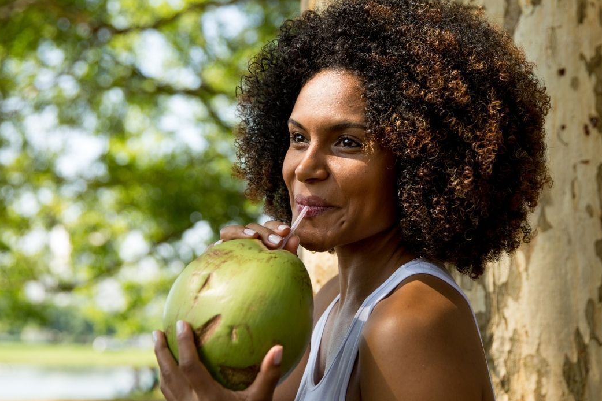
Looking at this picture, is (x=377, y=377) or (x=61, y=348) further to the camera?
(x=61, y=348)

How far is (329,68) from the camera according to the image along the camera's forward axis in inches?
84.1

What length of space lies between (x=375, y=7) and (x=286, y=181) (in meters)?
0.58

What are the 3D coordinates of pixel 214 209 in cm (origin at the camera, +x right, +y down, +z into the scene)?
(-139, 14, 1208)

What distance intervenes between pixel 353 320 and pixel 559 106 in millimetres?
1921

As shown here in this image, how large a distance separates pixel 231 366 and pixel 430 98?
35.4 inches

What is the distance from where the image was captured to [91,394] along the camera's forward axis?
2358cm

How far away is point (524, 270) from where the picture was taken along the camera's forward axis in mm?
3347

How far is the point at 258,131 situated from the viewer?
2.70 meters

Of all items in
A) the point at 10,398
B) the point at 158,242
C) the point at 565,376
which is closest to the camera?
the point at 565,376

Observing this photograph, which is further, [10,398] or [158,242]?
[10,398]

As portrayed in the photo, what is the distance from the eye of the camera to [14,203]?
12.8 meters

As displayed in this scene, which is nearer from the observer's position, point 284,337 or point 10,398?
point 284,337

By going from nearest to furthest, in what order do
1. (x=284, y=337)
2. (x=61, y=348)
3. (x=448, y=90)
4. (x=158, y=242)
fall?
(x=284, y=337)
(x=448, y=90)
(x=158, y=242)
(x=61, y=348)

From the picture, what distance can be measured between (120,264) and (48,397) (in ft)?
35.2

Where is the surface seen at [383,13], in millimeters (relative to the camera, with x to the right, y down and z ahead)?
(238, -541, 2201)

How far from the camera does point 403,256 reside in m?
2.10

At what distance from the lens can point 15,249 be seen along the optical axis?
1305cm

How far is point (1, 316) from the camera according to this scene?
13976 millimetres

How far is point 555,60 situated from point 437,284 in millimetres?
1943

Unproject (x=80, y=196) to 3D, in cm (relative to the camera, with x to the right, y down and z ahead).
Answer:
(-393, -8, 1337)

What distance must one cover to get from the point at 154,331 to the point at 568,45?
2.51m

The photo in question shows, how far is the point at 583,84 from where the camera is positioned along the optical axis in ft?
11.2
